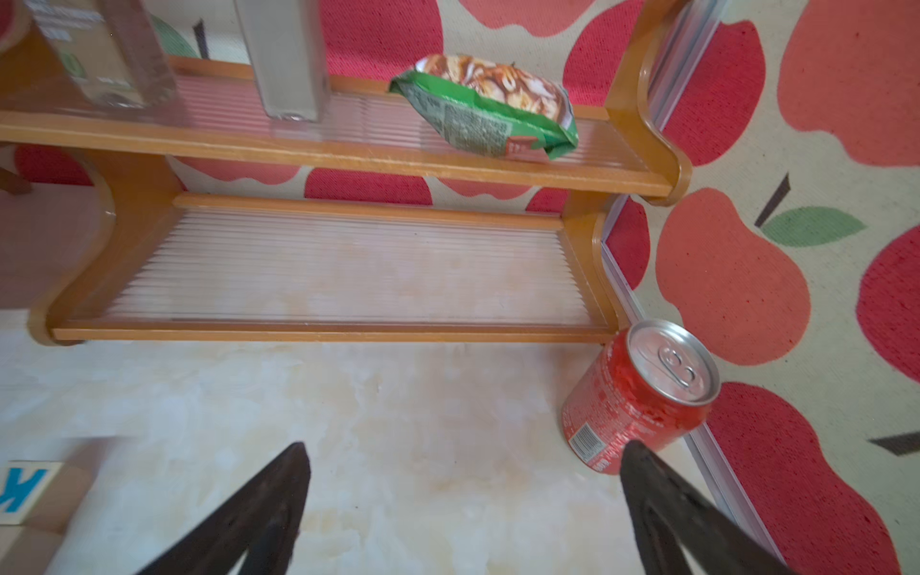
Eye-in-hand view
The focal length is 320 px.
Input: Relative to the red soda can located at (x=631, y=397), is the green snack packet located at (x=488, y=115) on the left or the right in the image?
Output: Left.
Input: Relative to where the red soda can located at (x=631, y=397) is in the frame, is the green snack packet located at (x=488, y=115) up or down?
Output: Up.
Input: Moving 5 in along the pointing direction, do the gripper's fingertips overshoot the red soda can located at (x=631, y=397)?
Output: Yep.
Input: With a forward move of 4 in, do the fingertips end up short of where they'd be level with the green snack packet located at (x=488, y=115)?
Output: Yep.
